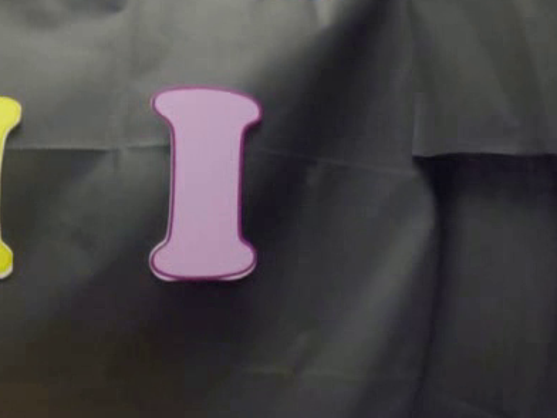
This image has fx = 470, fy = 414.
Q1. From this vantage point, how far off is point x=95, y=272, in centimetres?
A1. About 67.2 cm from the camera.

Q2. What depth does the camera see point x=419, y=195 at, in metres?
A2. That's 0.885 m.

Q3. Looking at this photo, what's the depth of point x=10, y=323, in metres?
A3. I'd say 0.624 m.

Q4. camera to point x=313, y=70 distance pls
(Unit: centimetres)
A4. I'd say 81.5 cm.

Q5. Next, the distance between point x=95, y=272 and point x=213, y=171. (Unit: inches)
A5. About 10.1 in apart.

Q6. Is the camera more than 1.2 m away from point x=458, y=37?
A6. No

